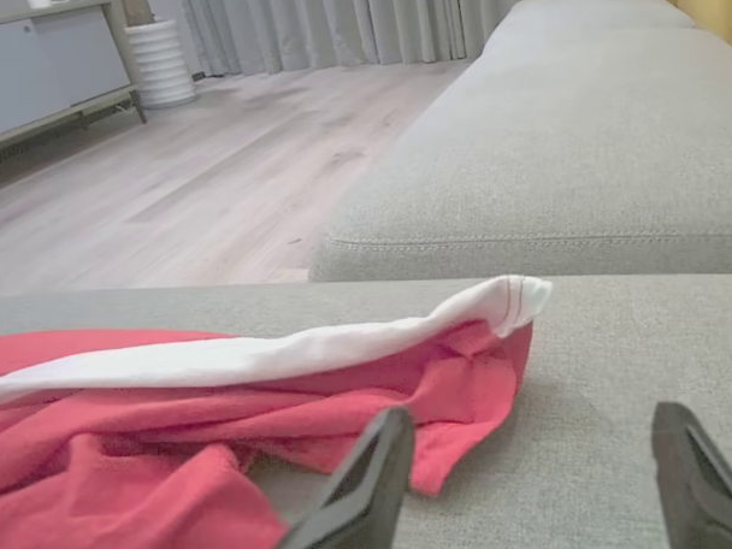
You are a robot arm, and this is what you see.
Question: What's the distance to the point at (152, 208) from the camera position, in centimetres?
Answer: 192.4 cm

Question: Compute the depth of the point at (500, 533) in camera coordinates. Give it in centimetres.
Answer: 17.9 cm

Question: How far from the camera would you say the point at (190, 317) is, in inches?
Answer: 15.6 in

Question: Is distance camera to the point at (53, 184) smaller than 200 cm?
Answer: no

